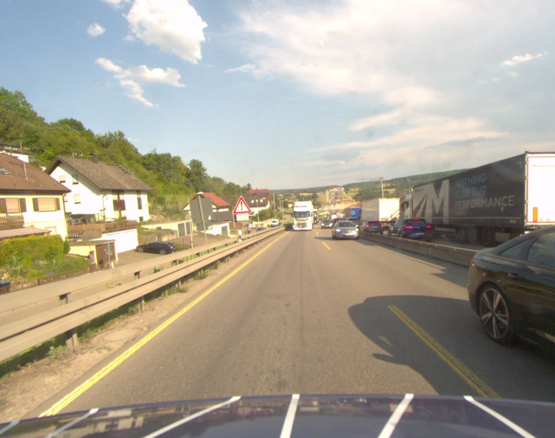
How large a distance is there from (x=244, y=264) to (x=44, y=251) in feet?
70.2

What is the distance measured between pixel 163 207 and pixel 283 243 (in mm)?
63477

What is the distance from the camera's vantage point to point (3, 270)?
944 inches

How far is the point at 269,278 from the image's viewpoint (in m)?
9.94

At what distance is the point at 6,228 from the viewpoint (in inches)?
1065

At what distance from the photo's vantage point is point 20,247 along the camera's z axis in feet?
83.8

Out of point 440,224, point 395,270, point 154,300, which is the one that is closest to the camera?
point 154,300

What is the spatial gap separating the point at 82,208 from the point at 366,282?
51449 millimetres

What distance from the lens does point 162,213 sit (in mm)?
65992

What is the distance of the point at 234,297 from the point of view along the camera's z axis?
7.74 metres

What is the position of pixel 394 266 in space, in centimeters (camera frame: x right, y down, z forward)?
(397, 161, 1106)

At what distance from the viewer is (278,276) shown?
10.2 m

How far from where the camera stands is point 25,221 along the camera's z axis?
30.3m

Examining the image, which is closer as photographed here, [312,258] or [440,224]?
[312,258]

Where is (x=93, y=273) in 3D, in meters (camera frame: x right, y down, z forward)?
(-14.58, 4.43, 27.72)

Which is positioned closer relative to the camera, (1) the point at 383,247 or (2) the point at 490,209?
(2) the point at 490,209

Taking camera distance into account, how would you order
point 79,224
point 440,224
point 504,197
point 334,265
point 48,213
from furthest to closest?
point 79,224
point 48,213
point 440,224
point 504,197
point 334,265

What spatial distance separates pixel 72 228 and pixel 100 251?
33.1ft

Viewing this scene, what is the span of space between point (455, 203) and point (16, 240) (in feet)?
98.3

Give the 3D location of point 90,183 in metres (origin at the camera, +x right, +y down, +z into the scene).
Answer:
(-26.46, -4.92, 49.65)

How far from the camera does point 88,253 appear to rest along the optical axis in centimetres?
3111

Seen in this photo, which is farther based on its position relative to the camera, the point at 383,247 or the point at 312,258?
the point at 383,247

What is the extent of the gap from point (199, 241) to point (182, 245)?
22.9 ft
